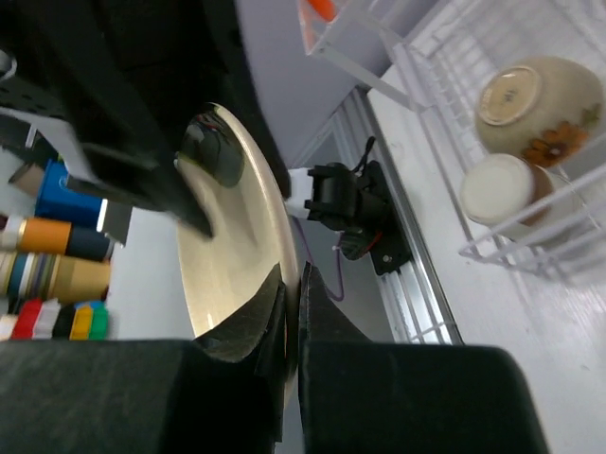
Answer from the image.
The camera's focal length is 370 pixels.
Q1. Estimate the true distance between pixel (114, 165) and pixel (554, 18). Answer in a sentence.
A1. Measured in 3D, the distance from pixel (114, 165) to pixel (554, 18) is 52.2 centimetres.

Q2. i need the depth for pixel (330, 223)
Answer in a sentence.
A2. In camera coordinates, pixel (330, 223) has a depth of 53.9 centimetres.

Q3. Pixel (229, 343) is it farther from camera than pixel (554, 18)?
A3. nope

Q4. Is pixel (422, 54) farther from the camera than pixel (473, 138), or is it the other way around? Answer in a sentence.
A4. Of pixel (422, 54) and pixel (473, 138), the one with the larger depth is pixel (422, 54).

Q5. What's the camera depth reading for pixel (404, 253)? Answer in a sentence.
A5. Pixel (404, 253) lies at roughly 55.3 centimetres from the camera.

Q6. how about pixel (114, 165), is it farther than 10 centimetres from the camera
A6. yep

